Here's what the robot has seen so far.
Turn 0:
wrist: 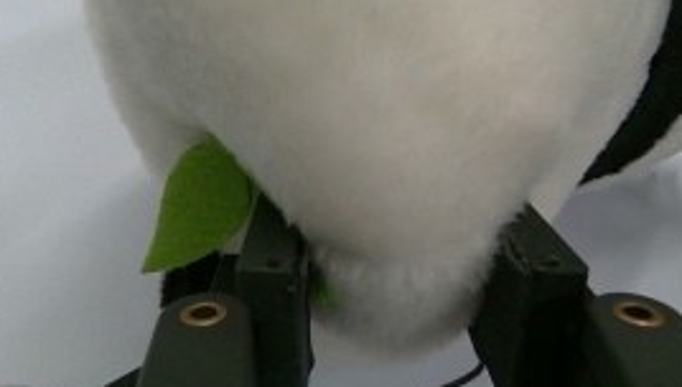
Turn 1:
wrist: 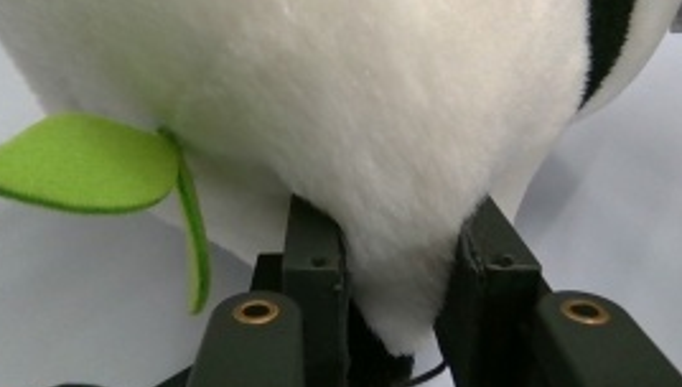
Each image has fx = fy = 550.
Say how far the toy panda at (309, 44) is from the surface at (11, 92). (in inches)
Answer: 5.5
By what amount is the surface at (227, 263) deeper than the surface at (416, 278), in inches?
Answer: 3.2
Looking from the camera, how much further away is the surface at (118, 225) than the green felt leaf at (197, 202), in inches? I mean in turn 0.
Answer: 2.8
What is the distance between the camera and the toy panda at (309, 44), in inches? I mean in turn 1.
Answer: 3.2
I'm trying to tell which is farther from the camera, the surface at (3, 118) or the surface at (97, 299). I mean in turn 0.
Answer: surface at (3, 118)
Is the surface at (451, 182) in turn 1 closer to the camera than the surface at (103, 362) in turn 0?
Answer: Yes.
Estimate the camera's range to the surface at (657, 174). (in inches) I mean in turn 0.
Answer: 10.0
